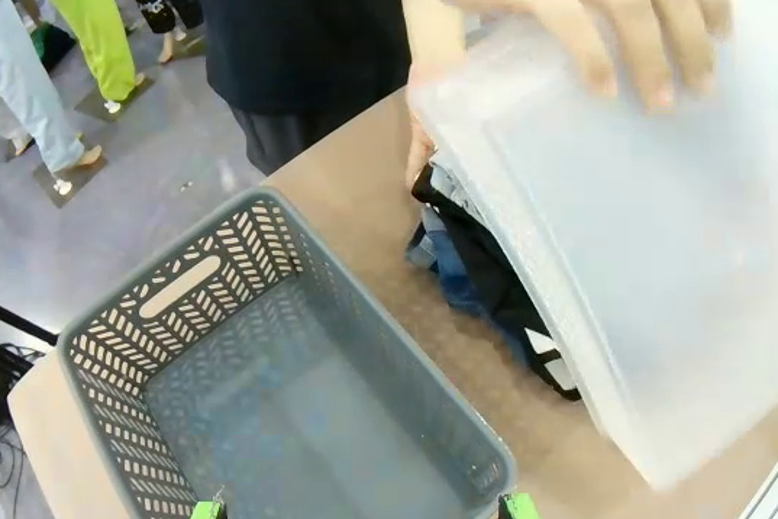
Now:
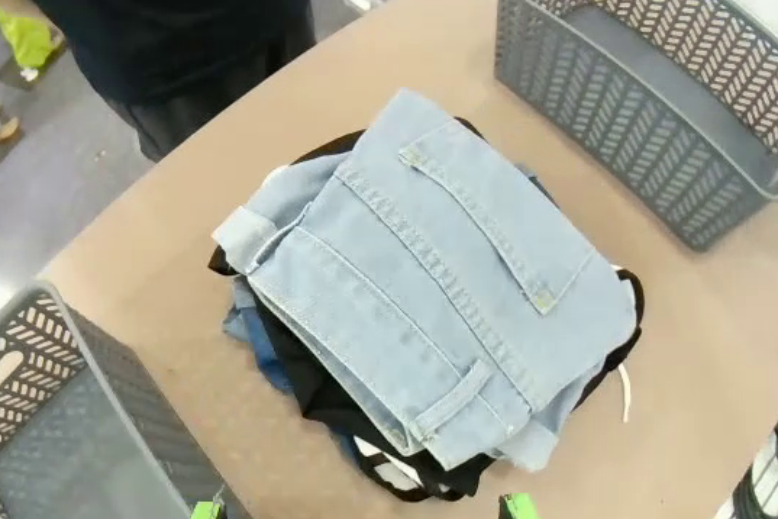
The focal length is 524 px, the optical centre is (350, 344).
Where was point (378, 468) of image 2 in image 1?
[548, 365]
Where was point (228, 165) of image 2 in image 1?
[388, 143]
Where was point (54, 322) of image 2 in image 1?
[257, 234]
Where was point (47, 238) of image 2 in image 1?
[130, 259]
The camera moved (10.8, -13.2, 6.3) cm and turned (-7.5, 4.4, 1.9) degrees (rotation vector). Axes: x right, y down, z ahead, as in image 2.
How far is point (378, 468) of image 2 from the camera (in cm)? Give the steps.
In image 1: (548, 365)
Lens distortion: too large to triangulate
Depth ≈ 35.6 cm
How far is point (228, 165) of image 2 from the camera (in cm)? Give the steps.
In image 1: (388, 143)
Lens distortion: too large to triangulate
Depth ≈ 47.1 cm
